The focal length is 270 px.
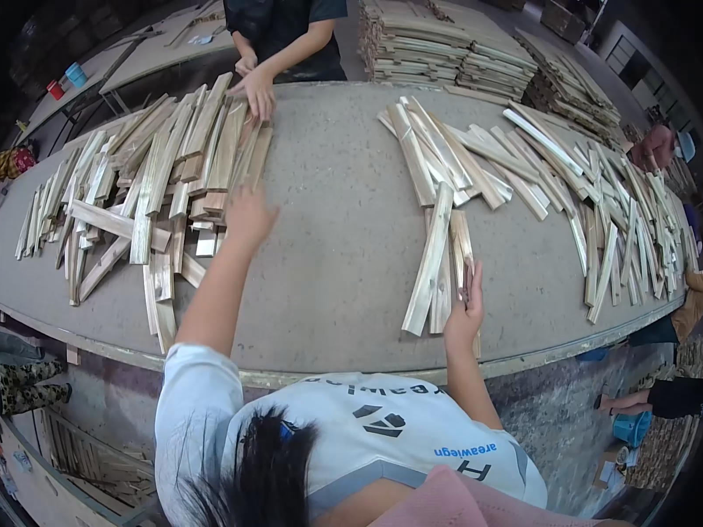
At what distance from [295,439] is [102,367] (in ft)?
7.220

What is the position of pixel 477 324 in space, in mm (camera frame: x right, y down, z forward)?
(208, 100, 401)

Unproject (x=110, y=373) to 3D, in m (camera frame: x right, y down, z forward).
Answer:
(-1.733, 0.823, 1.242)

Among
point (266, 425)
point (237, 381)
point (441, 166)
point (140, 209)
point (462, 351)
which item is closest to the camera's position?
point (266, 425)

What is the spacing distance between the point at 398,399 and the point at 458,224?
48.7 centimetres

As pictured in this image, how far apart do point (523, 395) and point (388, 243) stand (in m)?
1.623

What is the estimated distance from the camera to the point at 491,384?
4.599ft

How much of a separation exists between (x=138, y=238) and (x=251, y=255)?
337 mm

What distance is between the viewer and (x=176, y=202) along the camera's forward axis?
20.26 inches

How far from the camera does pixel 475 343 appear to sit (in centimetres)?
56.2

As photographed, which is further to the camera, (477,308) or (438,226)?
(438,226)

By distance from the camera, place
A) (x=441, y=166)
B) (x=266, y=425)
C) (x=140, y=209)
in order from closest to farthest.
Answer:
(x=266, y=425) → (x=140, y=209) → (x=441, y=166)

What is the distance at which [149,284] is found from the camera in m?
0.524

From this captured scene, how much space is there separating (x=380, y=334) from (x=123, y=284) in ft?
2.372

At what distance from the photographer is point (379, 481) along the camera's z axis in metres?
0.168

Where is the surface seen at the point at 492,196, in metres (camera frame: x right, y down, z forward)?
(0.396, -0.183, 0.663)

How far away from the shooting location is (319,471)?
0.171m

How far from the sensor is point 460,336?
40.5 centimetres

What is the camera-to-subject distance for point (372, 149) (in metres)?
0.726

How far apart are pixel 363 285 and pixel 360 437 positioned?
15.91 inches

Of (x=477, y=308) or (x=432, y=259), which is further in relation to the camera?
(x=432, y=259)

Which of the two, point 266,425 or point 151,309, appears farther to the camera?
point 151,309

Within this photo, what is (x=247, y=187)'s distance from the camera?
1.553 feet
